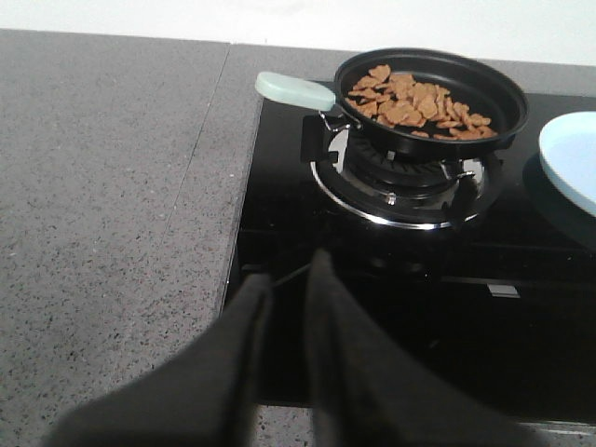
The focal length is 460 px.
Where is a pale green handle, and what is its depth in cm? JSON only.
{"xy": [277, 88], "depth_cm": 31.6}
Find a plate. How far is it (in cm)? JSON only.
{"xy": [568, 137], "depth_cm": 47.8}
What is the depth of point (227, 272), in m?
0.351
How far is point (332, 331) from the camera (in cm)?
9.7
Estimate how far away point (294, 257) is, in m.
0.361
